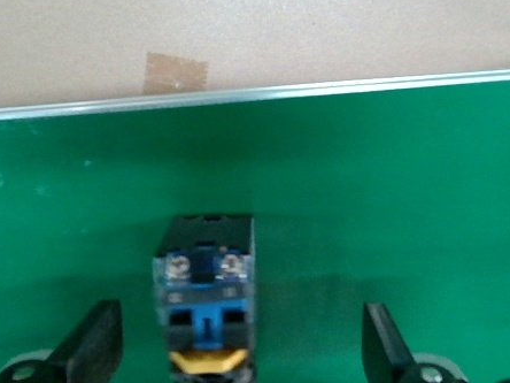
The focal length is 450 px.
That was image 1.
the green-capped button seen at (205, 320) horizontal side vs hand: Left.
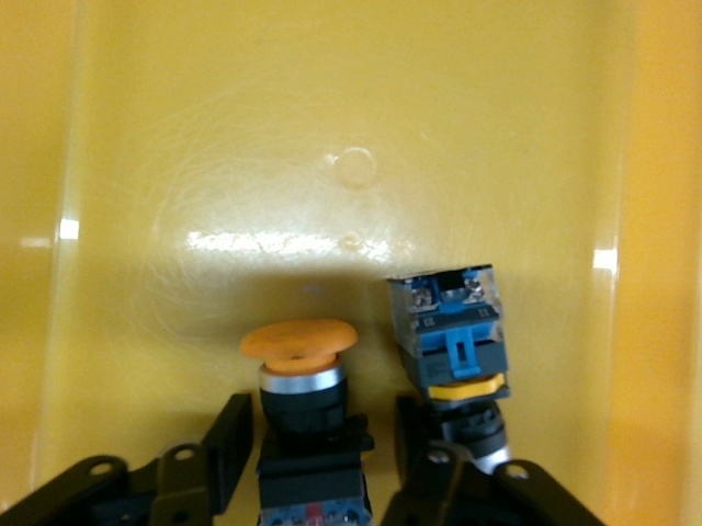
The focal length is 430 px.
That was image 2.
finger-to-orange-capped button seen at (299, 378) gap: 0.041 m.
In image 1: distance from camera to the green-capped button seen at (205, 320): 0.133 m.
